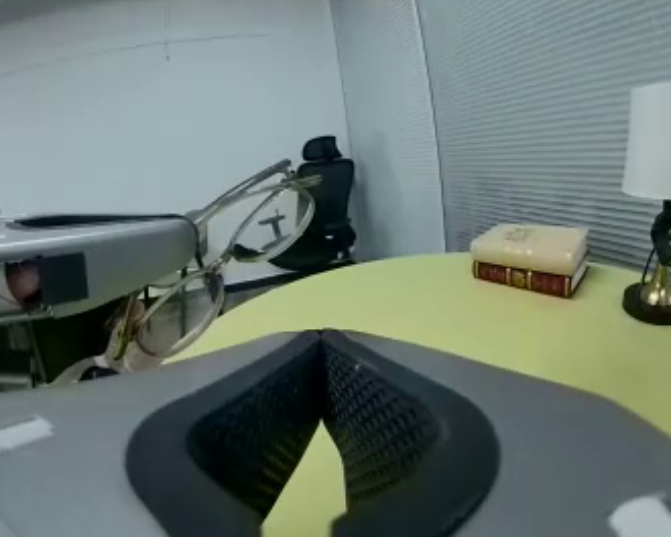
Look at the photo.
How far apart, point to point, are the surface at (118, 151) and the surface at (409, 354)? I need it in cm. Tell me briefly. About 264 cm apart.
How far apart, point to point, are the surface at (350, 206) and the surface at (535, 356)? I need it in cm. Tell me briefly. About 208 cm apart.
How far apart, point to point, are the surface at (527, 316) and the surface at (362, 1)? I need it in cm. Tell me briefly. About 196 cm apart.
whats closer to the camera the surface at (588, 137) or the surface at (118, 151)
Answer in a sentence. The surface at (588, 137) is nearer.
distance camera the surface at (350, 206)
I need it in cm. Tell me briefly. About 241 cm from the camera.
Please tell me the depth of the surface at (527, 316) as seen from the camera. I need it in cm. Tell me briefly. 53 cm.
